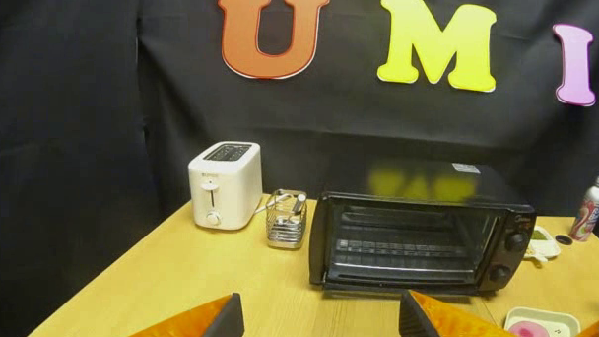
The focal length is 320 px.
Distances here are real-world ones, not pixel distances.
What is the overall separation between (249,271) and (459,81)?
2.292 feet

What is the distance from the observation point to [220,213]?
607mm

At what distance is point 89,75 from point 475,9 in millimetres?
1014

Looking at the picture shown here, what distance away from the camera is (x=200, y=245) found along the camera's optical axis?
0.568m

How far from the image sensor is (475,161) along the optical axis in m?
0.742

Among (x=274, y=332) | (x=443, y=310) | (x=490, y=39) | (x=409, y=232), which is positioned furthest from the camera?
(x=490, y=39)

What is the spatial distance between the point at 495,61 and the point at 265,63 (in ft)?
2.003

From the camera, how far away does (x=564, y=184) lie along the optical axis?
0.698 m

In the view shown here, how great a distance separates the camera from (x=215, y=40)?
77.2 centimetres

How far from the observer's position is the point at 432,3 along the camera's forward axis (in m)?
0.662

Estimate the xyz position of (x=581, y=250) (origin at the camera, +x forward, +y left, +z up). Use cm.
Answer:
(46.5, -62.1, -21.2)

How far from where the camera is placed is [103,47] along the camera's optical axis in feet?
2.094

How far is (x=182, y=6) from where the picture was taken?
2.395 feet

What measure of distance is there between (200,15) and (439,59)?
0.656 metres

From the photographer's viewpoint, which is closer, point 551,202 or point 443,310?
point 443,310

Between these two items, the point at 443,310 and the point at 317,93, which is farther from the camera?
the point at 317,93

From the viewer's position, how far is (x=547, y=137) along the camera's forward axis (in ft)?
2.231

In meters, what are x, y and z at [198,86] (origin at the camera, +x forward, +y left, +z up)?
(0.807, 0.280, 0.254)

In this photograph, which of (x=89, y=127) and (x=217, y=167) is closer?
(x=217, y=167)

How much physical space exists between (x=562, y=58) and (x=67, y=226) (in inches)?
57.00

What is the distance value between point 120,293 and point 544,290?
707 mm

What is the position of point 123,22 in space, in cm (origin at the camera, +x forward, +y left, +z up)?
(66.6, 48.5, 44.2)

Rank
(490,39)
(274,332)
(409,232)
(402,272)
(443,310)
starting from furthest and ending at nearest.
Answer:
(490,39) → (409,232) → (402,272) → (274,332) → (443,310)
